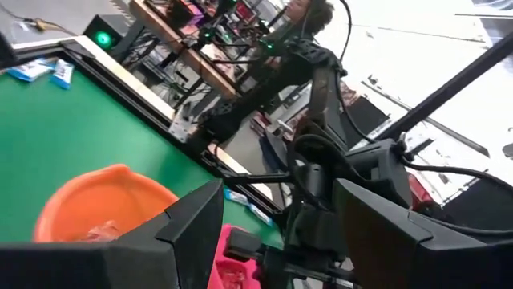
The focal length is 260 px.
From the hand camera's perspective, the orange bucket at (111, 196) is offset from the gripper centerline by 3.8 in down.
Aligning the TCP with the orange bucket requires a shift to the left.
